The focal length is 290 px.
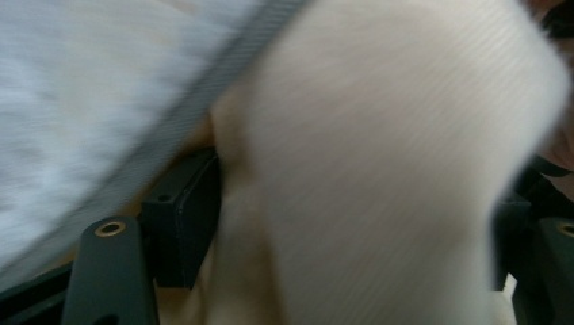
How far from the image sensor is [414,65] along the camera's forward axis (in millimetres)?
75

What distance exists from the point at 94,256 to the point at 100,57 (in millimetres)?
82

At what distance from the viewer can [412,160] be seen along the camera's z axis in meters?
0.072

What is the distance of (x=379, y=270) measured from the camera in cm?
7.3

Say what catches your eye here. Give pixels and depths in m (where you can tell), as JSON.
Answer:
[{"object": "cream cloth", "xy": [378, 168], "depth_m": 0.073}, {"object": "mesh bag", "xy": [87, 87]}]

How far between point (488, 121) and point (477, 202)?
20mm

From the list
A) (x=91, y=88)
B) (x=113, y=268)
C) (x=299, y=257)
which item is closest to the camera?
(x=113, y=268)

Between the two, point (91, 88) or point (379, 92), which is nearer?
point (379, 92)

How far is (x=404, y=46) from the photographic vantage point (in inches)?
3.01

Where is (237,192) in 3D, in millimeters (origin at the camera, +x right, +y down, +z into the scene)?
(-15, 9, 90)

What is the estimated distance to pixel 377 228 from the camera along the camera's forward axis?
0.240 ft

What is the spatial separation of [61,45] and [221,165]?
0.080 m

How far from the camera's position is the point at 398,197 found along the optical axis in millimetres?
72

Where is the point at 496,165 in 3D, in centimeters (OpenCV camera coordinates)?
(5.1, 0.1, 7.1)

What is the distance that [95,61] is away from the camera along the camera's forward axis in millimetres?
109

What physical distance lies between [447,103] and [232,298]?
8.0cm

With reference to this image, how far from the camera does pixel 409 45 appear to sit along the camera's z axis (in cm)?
7.6

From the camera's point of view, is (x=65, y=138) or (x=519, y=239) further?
(x=65, y=138)
